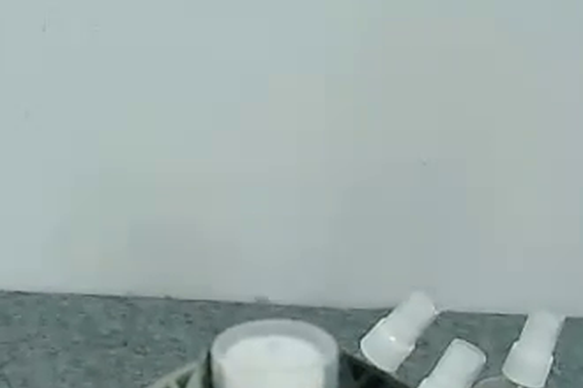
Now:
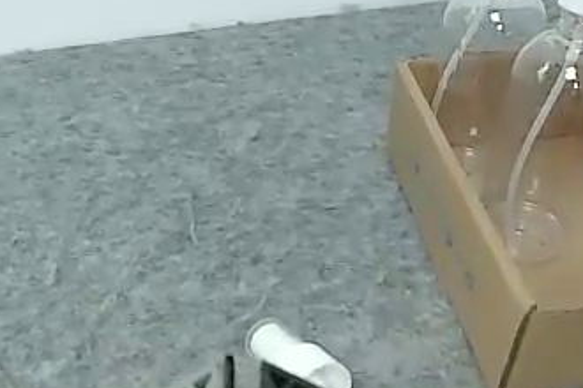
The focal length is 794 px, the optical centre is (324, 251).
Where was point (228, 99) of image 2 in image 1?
[143, 371]
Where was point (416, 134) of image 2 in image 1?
out of view
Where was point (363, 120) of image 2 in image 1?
out of view
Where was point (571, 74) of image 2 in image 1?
out of view
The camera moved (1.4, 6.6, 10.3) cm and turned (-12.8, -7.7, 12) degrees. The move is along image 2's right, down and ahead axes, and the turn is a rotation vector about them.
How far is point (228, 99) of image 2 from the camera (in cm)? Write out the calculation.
Match in image 1: (143, 371)
Lens distortion: small
Without the rotation = (143, 371) rotated by (12.8, 7.7, -12) degrees = (263, 216)
Disparity in y = 216 - 99 = 117 px
Pixels from centre = 216 - 251 = -35 px
Depth = (focal length × move down - pixels from centre × move ahead) / disparity = (794 × 6.6 - (-35) × 10.3) / 117 = (5240.4 - (-360.5)) / 117 = 5600.9 / 117 = 47.9 cm
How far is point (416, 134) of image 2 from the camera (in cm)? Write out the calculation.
Match in image 1: out of view, so can't triangulate
Depth by eye ≈ 38.7 cm
